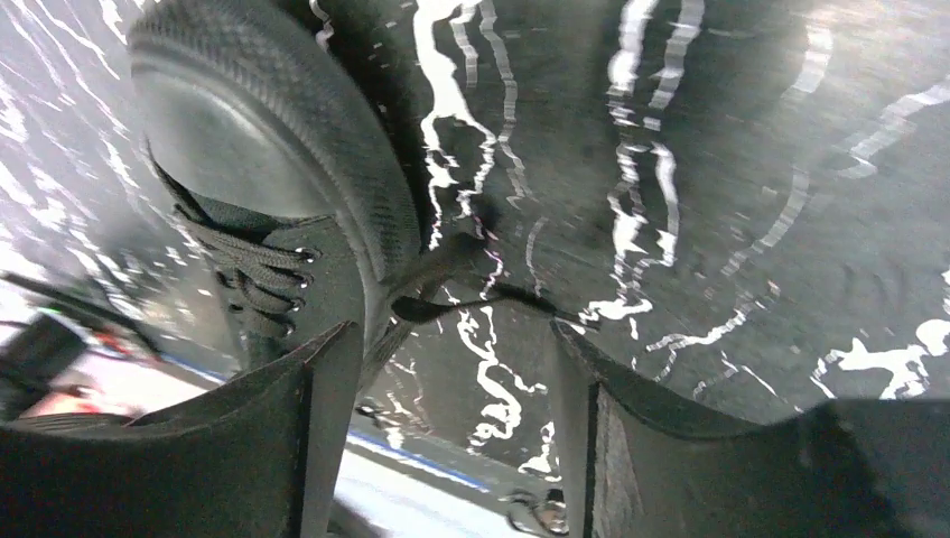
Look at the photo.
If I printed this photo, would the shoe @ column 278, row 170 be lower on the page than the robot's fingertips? No.
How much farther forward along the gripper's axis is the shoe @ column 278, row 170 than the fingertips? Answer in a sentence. Projected onto the approach axis, the distance from the fingertips to the shoe @ column 278, row 170 comes to 2.5 centimeters.
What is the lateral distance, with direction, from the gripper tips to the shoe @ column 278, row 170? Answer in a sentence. With respect to the gripper tips, the lateral displacement of the shoe @ column 278, row 170 is 4.6 centimeters to the left.
